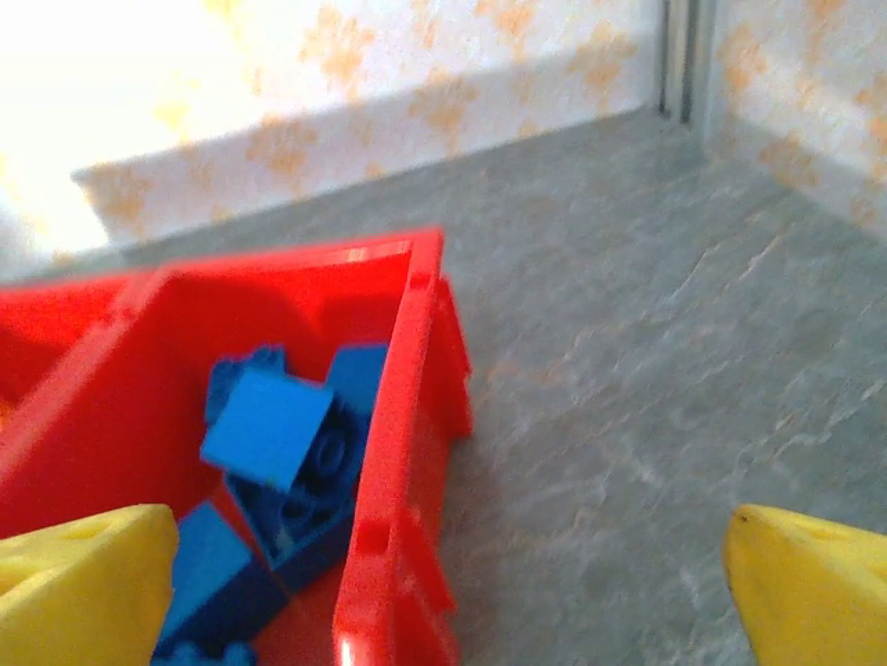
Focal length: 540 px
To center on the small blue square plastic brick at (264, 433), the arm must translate left.
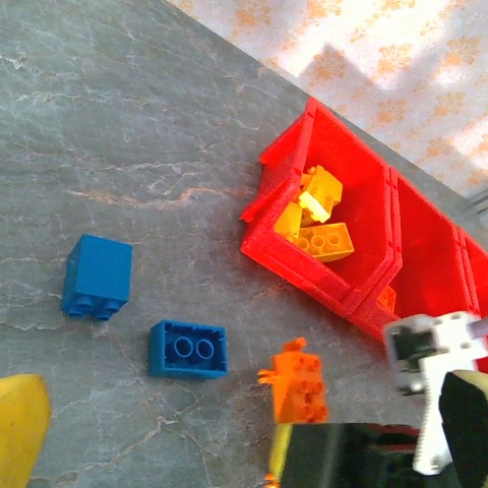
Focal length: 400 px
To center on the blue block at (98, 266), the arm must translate left.
